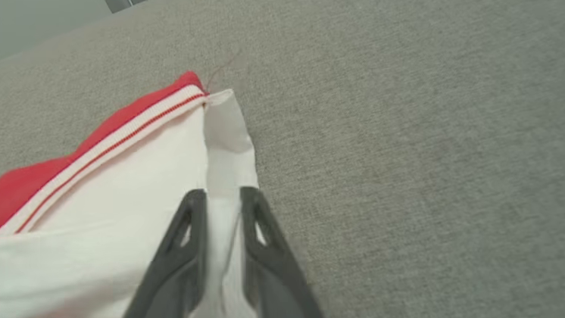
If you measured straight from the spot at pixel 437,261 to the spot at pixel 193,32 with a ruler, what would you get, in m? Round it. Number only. 0.21
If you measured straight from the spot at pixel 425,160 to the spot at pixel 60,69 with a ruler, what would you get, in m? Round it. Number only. 0.26
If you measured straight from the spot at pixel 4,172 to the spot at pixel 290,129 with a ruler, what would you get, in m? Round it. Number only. 0.17
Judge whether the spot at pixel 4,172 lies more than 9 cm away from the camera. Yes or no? Yes
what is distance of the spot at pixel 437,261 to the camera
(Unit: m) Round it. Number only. 0.13
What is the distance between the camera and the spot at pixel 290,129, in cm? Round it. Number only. 17
